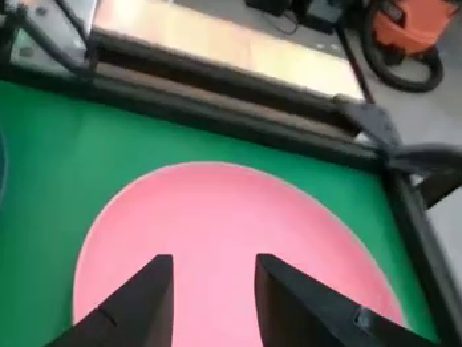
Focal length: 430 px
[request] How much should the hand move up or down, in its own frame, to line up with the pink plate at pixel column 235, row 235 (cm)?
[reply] down 6.9
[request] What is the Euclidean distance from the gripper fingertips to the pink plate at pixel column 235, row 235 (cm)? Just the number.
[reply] 18.3
